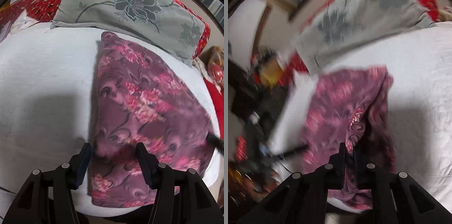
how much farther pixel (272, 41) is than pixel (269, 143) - 12.3 cm.
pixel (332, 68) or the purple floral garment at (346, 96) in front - The purple floral garment at (346, 96).
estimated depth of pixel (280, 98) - 73.9 cm.
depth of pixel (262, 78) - 89.4 cm.
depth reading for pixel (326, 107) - 21.7 cm.
